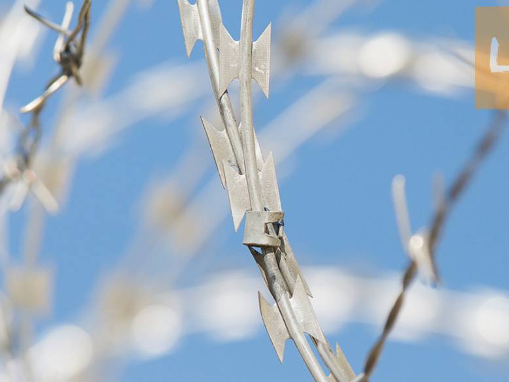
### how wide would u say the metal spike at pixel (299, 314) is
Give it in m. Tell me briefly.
0.015 m wide.

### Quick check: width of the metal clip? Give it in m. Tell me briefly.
It's about 0.012 m across.

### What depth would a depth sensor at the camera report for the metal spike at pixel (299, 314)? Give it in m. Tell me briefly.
About 0.437 m.

